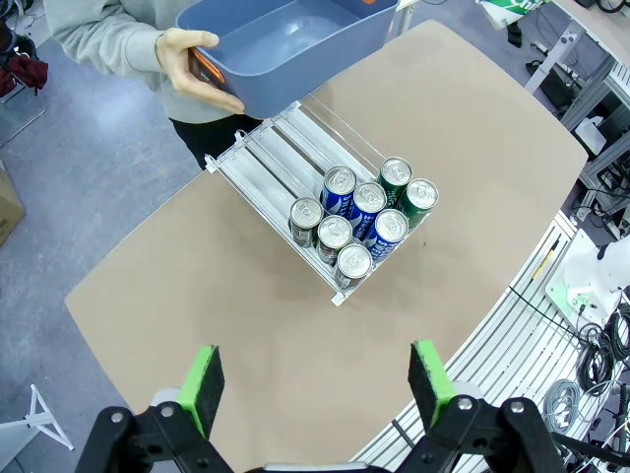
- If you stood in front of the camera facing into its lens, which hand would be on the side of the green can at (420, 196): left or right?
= left
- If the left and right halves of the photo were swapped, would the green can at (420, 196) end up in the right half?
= no
